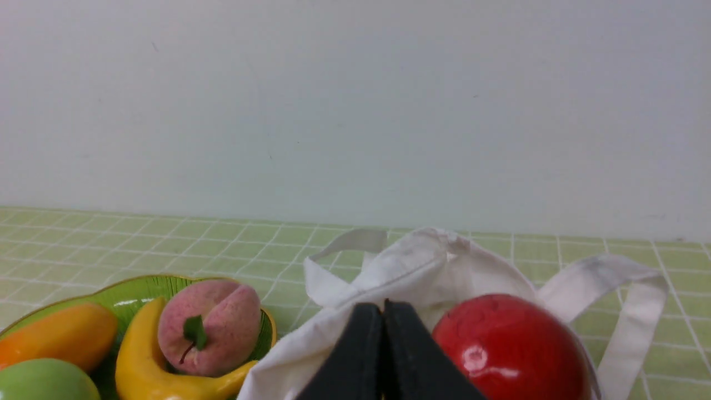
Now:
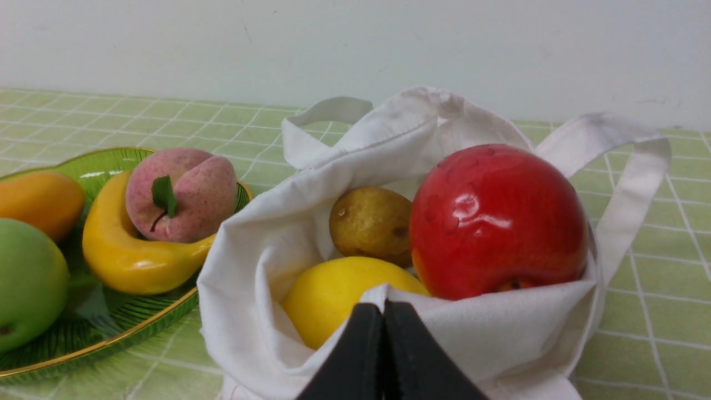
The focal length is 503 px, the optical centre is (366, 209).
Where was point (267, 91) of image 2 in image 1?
[287, 209]
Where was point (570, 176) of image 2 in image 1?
[571, 321]
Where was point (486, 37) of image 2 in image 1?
[489, 160]
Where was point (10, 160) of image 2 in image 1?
[47, 283]
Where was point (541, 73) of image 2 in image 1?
[543, 191]
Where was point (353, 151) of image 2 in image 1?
[370, 289]
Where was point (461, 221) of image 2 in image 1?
[472, 372]
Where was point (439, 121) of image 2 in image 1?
[448, 256]
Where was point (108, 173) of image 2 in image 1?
[140, 301]
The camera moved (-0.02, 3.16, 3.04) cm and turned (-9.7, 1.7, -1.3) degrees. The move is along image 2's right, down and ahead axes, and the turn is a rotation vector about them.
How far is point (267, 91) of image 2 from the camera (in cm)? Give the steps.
Same point in image 1: (287, 209)
Lens distortion: small
Corrected for the turn = (287, 209) rotated by (9.7, -1.7, 1.3) degrees = (271, 121)
Parallax in y = 121 - 91 = 30 px
Pixels from centre = 121 - 209 = -88 px
Depth = (focal length * move down - pixels from centre * move ahead) / parallax = (503 * 3.16 - (-88) * 3.04) / 30 = (1589.48 - (-267.52)) / 30 = 1857 / 30 = 61.9 cm
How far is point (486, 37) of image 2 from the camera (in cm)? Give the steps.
Same point in image 1: (489, 160)
Lens distortion: small
Corrected for the turn = (489, 160) rotated by (9.7, -1.7, 1.3) degrees = (479, 75)
Parallax in y = 75 - 37 = 38 px
Pixels from centre = 75 - 209 = -134 px
Depth = (focal length * move down - pixels from centre * move ahead) / parallax = (503 * 3.16 - (-134) * 3.04) / 38 = (1589.48 - (-407.36)) / 38 = 1996.84 / 38 = 52.5 cm
